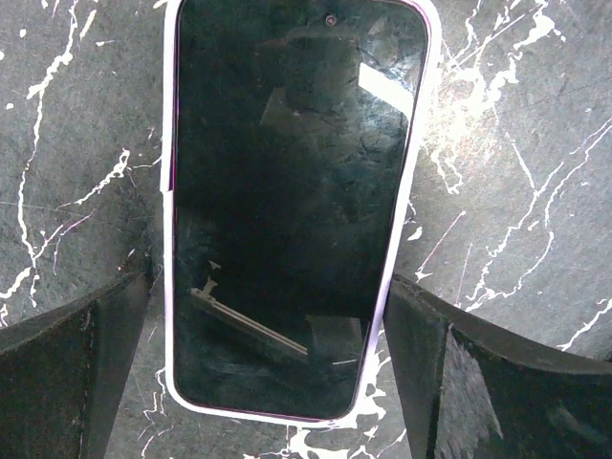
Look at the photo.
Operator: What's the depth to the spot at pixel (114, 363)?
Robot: Along the camera's viewing axis, the spot at pixel (114, 363) is 0.116m out.
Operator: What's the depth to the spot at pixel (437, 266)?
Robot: Along the camera's viewing axis, the spot at pixel (437, 266) is 0.151m out.
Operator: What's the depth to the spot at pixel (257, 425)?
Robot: Along the camera's viewing axis, the spot at pixel (257, 425) is 0.177m out.
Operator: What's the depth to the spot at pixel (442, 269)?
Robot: Along the camera's viewing axis, the spot at pixel (442, 269) is 0.152m out.
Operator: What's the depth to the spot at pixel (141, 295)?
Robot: Along the camera's viewing axis, the spot at pixel (141, 295) is 0.140m out.
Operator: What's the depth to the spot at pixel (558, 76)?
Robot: Along the camera's viewing axis, the spot at pixel (558, 76) is 0.130m out.
